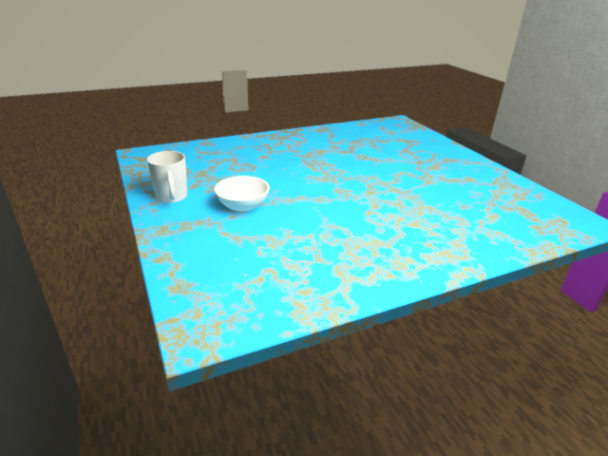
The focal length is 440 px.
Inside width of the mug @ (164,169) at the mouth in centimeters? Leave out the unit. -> 7.5
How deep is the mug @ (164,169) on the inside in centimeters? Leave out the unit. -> 8.8
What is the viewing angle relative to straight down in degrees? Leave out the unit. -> 58
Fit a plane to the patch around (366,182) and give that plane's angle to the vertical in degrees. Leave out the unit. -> 90
